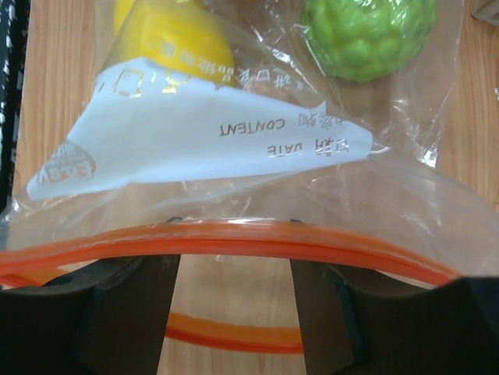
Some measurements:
(1) After mirroring the image left-to-right, on which side of the gripper, left or right, would the green ball at pixel (x=362, y=41) sit?
Solution: left
(2) Listing them left to right as the camera sees them, which should I name first, the green ball at pixel (x=362, y=41) or the yellow fruit at pixel (x=174, y=33)?
Solution: the yellow fruit
(3) With scissors working up from the picture's bottom, which of the yellow fruit at pixel (x=174, y=33) or the white label at pixel (x=154, y=124) do they reach first?
Solution: the white label
(4) If a portrait-mode effect kept the foreground crisp and blurred the background, which of the white label at pixel (x=154, y=124) or the green ball at pixel (x=362, y=41) would end up sharper?
Solution: the white label
(5) Which of the image's two halves, right or left, should you print if you want the white label at pixel (x=154, y=124) in the print?
Solution: left
(6) After applying np.flipud to the image, which would appear lower, the yellow fruit at pixel (x=174, y=33) or the white label at pixel (x=154, y=124)?
Solution: the yellow fruit
